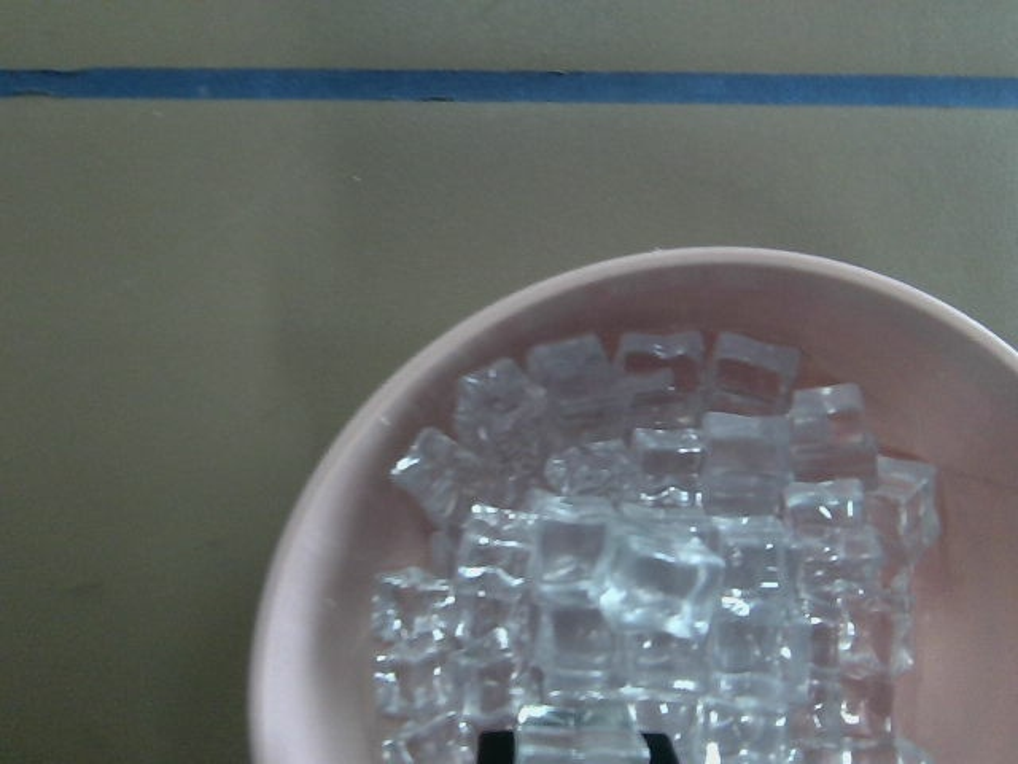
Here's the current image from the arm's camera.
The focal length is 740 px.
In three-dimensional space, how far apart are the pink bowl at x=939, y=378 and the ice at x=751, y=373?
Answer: 4.7 cm
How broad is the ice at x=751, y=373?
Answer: 2.3 cm
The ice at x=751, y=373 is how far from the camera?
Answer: 20.8 cm
